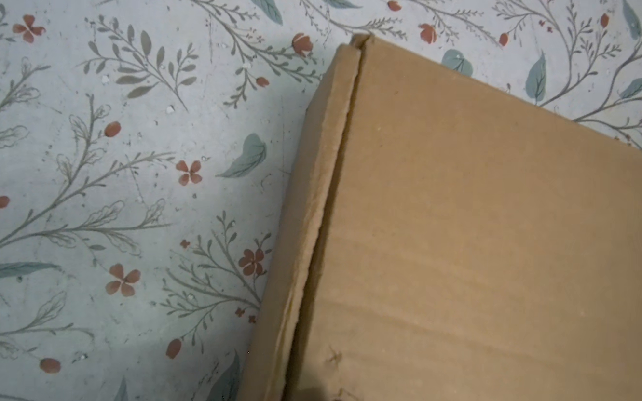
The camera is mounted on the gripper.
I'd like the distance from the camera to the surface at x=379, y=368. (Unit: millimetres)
104 mm
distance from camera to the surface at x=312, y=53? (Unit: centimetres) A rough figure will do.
18 cm
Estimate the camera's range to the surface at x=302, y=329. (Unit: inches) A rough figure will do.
4 in
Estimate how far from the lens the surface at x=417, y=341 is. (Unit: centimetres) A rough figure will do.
11 cm
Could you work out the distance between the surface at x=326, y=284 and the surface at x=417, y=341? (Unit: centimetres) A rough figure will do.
4 cm
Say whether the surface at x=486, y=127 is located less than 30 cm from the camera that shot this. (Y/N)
Y
